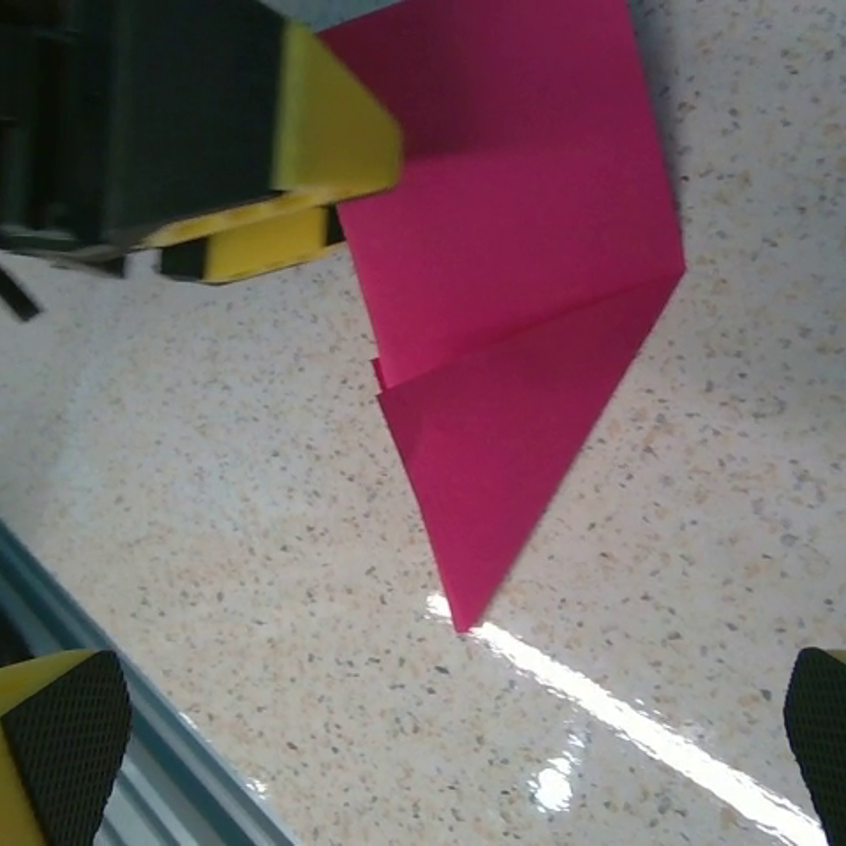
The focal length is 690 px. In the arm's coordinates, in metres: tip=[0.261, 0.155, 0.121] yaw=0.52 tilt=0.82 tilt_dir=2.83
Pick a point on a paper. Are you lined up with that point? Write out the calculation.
Paper: pixel (520, 259)
Going straight down, the gripper lands at: (704, 594)
Offset right in the image ≈ -0.041 m
Offset up in the image ≈ 0.095 m
Image right, in the arm's axes = (cos(yaw), sin(yaw)) = (cos(0.52), sin(0.52)) = (0.868, 0.497)
Image up, in the arm's axes = (-sin(yaw), cos(yaw)) = (-0.497, 0.868)
Move = offset right × image right + offset up × image up = -0.041 × (0.868, 0.497) + 0.095 × (-0.497, 0.868) = (-0.083, 0.062) m
Goal = tip + move = (0.261, 0.155) + (-0.083, 0.062) = (0.178, 0.217) m
Distance to move = √((-0.083)² + 0.062²) = 0.104 m
Lined up (within 0.02 m)? 0.104 ≥ 0.02, so no
